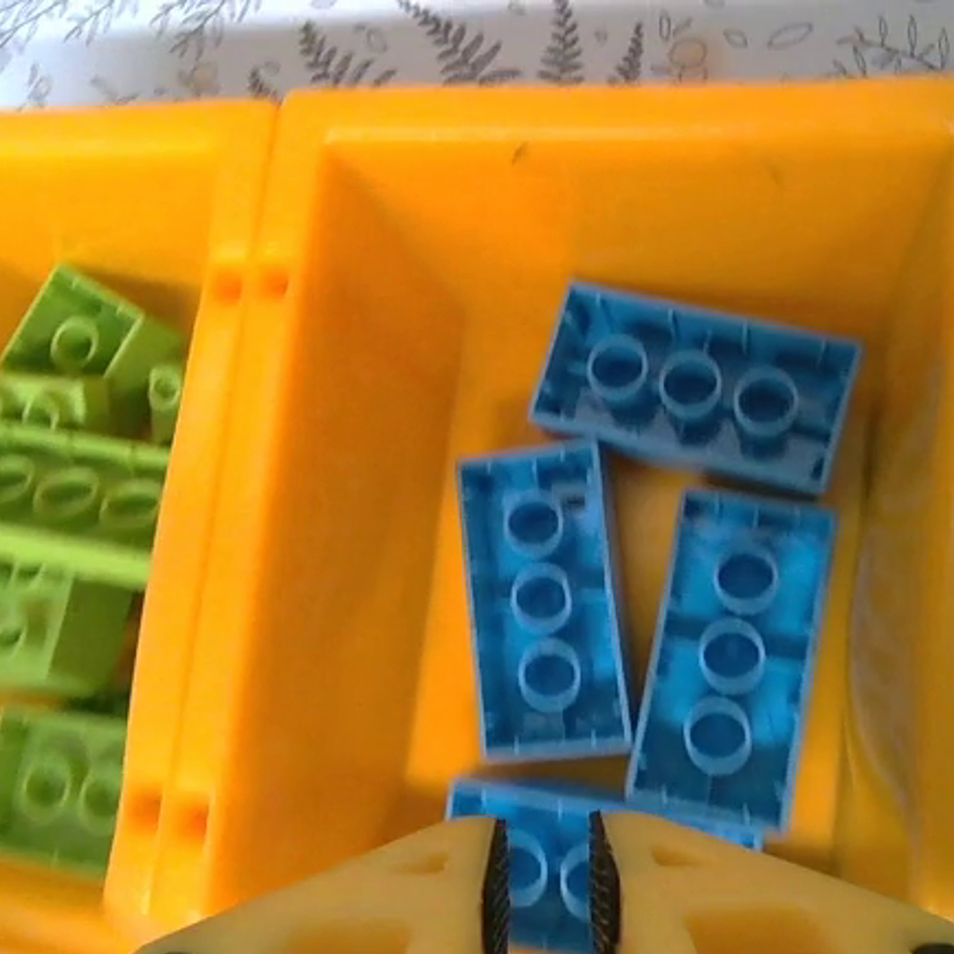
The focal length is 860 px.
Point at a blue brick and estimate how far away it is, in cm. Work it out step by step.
Position in the image: (660, 379)
Endpoints: (548, 356), (843, 420)
Apparent span = √((843 − 548)² + (420 − 356)²) = 302 px
Real span ≈ 6.2 cm
Depth = focal length × real span ÷ apparent span = 860 × 6.2 ÷ 302 = 17.7 cm
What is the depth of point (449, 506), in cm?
21.2
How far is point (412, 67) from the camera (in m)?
0.233
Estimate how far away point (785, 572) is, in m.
0.174
